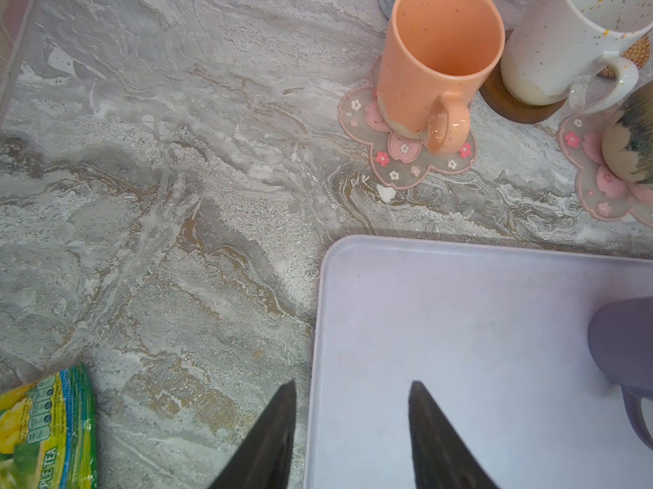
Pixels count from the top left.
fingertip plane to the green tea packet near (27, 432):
2.4 inches
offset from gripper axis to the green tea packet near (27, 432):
Left 9.3 inches, then down 4.7 inches
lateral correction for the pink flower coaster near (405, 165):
Right
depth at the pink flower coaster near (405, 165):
11.5 inches
